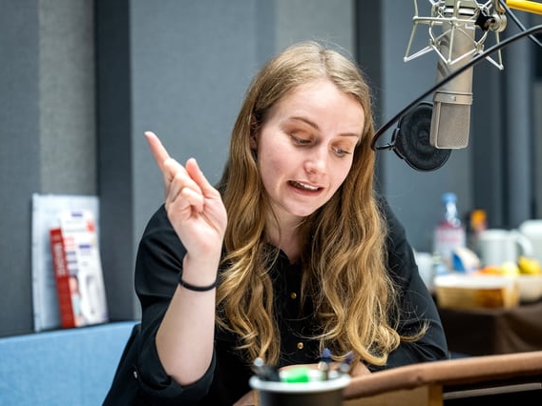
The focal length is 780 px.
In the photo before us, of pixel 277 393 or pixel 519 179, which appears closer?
pixel 277 393

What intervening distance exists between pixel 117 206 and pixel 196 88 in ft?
1.41

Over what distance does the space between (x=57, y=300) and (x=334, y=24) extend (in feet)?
6.56

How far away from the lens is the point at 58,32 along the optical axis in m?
2.09

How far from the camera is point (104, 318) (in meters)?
2.13

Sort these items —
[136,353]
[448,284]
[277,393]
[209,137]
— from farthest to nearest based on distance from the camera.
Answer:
[448,284] > [209,137] > [136,353] > [277,393]

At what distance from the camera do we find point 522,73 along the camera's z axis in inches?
184

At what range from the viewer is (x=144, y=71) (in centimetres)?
218

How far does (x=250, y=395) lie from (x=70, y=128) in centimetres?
114

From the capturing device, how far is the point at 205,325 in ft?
3.61

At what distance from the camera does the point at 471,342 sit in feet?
8.71

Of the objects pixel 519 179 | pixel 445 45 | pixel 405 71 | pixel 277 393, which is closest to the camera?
pixel 277 393

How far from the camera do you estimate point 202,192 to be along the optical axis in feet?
3.30

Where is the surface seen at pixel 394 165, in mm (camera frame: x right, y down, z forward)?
(576, -176, 3616)

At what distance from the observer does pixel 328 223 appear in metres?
1.51

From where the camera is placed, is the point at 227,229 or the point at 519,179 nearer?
the point at 227,229

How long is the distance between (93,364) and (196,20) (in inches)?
44.0

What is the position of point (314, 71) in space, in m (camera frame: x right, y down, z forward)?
(0.08, -0.24, 1.41)

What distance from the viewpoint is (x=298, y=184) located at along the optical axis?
4.35ft

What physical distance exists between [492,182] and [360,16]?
148cm

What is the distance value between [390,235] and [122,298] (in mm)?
898

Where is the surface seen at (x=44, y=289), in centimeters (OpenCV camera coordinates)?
(-57, 22, 198)

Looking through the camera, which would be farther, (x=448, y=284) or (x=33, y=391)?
(x=448, y=284)
